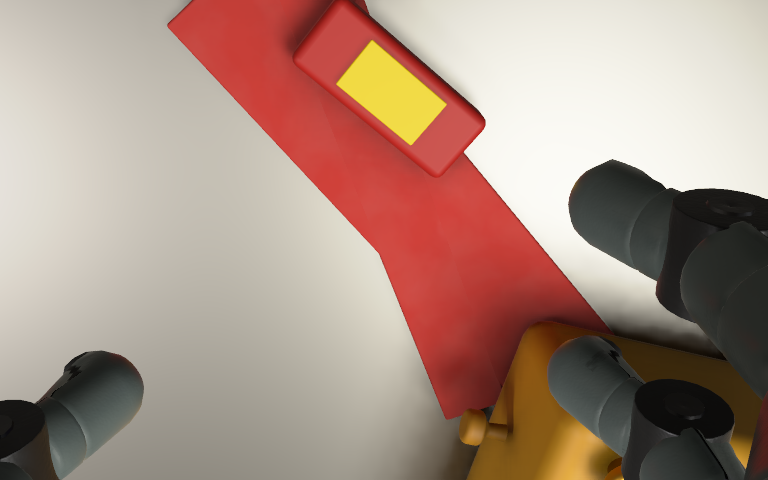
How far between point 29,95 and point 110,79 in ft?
0.17

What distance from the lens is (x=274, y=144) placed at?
1.560 feet

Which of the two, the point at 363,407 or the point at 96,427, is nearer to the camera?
the point at 96,427

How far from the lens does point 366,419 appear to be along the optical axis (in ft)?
1.85

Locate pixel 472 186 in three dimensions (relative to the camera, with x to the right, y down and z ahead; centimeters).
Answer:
(6.0, -3.6, 48.6)

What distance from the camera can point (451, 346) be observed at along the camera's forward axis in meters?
0.53

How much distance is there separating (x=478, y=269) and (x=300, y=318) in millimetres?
134

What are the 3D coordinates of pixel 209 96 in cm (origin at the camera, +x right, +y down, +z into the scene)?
(-11.2, -9.2, 46.1)

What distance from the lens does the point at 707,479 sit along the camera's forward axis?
10.8 cm

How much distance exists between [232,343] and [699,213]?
0.46 m

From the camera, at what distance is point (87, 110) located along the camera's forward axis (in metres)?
0.46

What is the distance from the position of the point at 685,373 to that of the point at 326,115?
303 millimetres

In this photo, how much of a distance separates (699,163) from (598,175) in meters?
0.41

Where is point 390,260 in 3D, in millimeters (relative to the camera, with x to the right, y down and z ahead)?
(5, 14, 505)

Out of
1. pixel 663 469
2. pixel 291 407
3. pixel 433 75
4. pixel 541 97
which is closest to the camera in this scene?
pixel 663 469

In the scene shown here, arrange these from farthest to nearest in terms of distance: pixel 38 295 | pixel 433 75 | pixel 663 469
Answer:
pixel 38 295 > pixel 433 75 > pixel 663 469

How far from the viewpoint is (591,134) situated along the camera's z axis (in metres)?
0.48

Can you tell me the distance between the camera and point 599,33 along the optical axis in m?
0.46

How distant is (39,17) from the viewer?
0.44m

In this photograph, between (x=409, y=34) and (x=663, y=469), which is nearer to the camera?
(x=663, y=469)

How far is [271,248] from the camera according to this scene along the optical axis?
0.50 meters

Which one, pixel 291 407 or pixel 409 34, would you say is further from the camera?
pixel 291 407

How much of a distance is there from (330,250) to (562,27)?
0.697 feet
